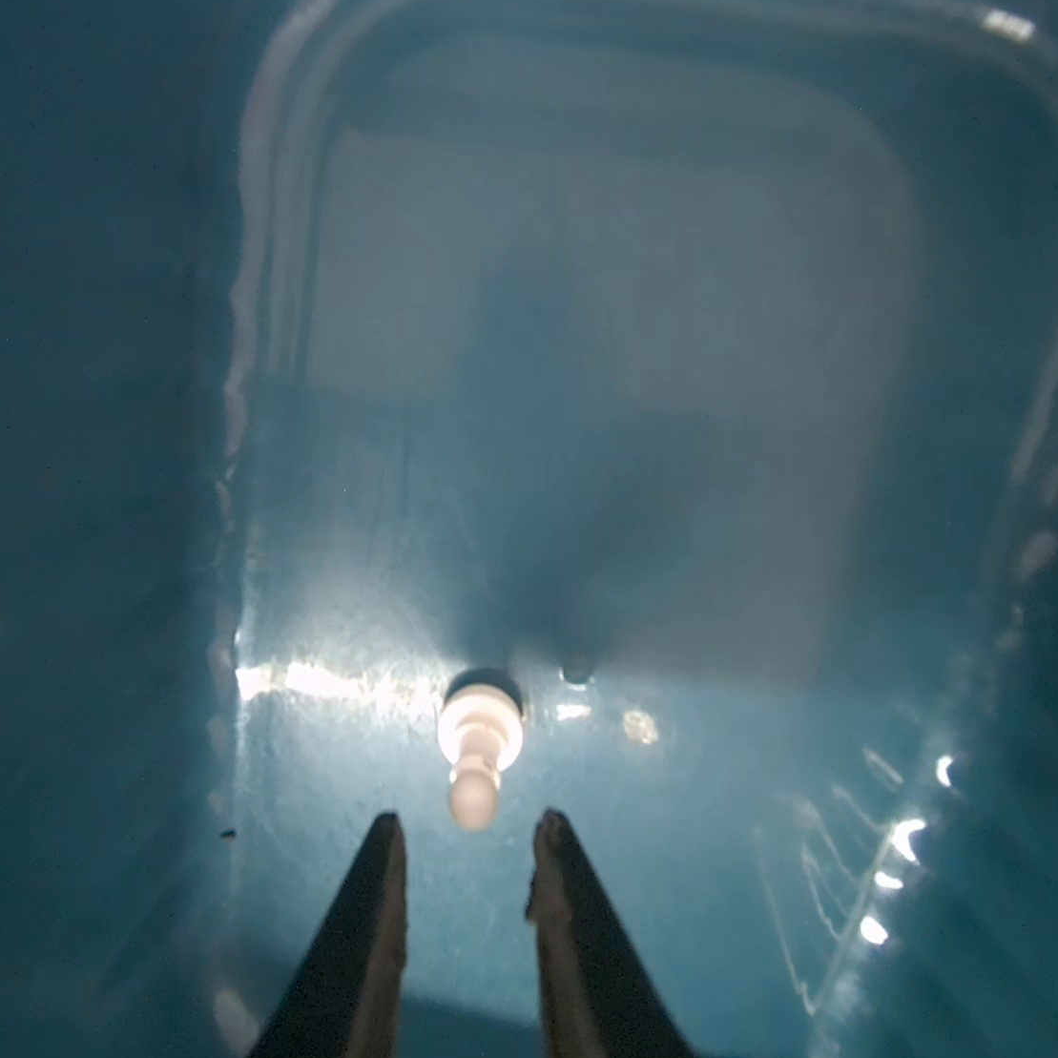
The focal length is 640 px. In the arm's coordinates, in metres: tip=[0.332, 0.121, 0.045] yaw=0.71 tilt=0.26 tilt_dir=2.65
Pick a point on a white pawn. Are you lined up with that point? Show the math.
White pawn: pixel (477, 726)
Going straight down, the gripper lands at: (461, 807)
Offset right in the picture ≈ 0.002 m
Offset up in the picture ≈ 0.006 m
Picture right, in the arm's axes = (cos(yaw), sin(yaw)) = (cos(0.71), sin(0.71)) = (0.758, 0.652)
Picture up, in the arm's axes = (-sin(yaw), cos(yaw)) = (-0.652, 0.758)
Move = offset right · picture right + offset up · picture up = 0.002 · (0.758, 0.652) + 0.006 · (-0.652, 0.758) = (-0.002, 0.006) m
Target = tip + move = (0.332, 0.121) + (-0.002, 0.006) = (0.330, 0.127) m
Length of the move = √((-0.002)² + 0.006²) = 0.006 m
Lined up (within 0.02 m)? 0.006 < 0.02, so yes
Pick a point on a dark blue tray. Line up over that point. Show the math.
Dark blue tray: pixel (19, 439)
Going straight down, the gripper lands at: (461, 807)
Offset right in the picture ≈ -0.048 m
Offset up in the picture ≈ 0.059 m
Picture right, in the arm's axes = (cos(yaw), sin(yaw)) = (cos(0.71), sin(0.71)) = (0.758, 0.652)
Picture up, in the arm's axes = (-sin(yaw), cos(yaw)) = (-0.652, 0.758)
Move = offset right · picture right + offset up · picture up = -0.048 · (0.758, 0.652) + 0.059 · (-0.652, 0.758) = (-0.075, 0.013) m
Target = tip + move = (0.332, 0.121) + (-0.075, 0.013) = (0.257, 0.134) m
Length of the move = √((-0.075)² + 0.013²) = 0.076 m
Already lined up (within 0.02 m)? 0.076 ≥ 0.02, so no
